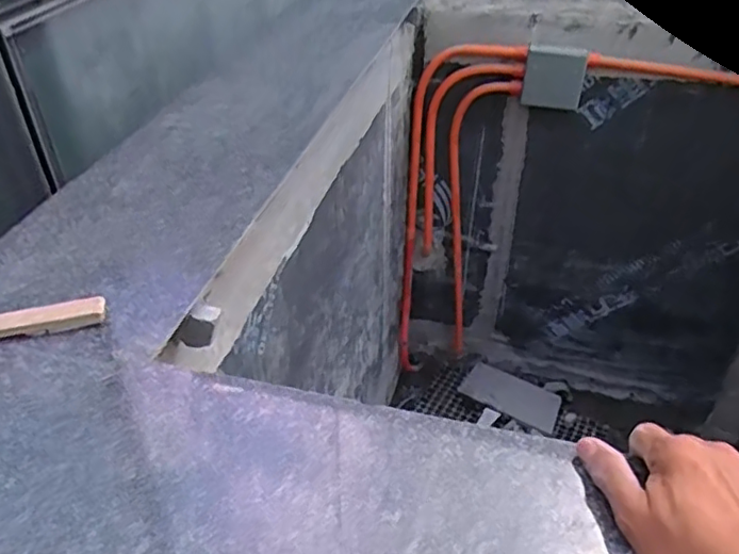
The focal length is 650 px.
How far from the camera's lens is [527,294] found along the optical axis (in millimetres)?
1800

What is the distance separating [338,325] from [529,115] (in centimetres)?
69.4

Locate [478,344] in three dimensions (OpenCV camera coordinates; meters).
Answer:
(0.326, 0.202, 1.941)

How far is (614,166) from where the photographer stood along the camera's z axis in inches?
60.28

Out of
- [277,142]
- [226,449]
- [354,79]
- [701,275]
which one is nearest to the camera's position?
[226,449]

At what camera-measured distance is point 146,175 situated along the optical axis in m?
0.723

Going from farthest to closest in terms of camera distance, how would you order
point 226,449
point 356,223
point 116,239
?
point 356,223, point 116,239, point 226,449

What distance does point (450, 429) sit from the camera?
0.441 metres

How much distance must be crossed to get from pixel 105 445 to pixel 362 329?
1.006 metres

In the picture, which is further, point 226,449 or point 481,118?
point 481,118

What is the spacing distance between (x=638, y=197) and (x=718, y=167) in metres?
0.181

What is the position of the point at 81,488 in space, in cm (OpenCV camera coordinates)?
(-17.9, 13.2, 40.5)

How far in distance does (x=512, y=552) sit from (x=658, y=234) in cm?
142.7

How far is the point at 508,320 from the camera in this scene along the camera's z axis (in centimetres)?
186.5

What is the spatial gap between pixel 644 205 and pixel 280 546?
144.0 centimetres

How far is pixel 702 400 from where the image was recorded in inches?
74.17

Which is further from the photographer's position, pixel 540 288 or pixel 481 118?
pixel 540 288

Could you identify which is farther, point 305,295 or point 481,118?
point 481,118

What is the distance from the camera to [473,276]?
1.802 m

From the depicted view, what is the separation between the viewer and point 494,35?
1439 mm

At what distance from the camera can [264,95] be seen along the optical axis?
899 mm

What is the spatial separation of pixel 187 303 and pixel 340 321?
2.313 ft

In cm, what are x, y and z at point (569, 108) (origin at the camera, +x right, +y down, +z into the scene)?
(44.6, -37.7, 145.1)
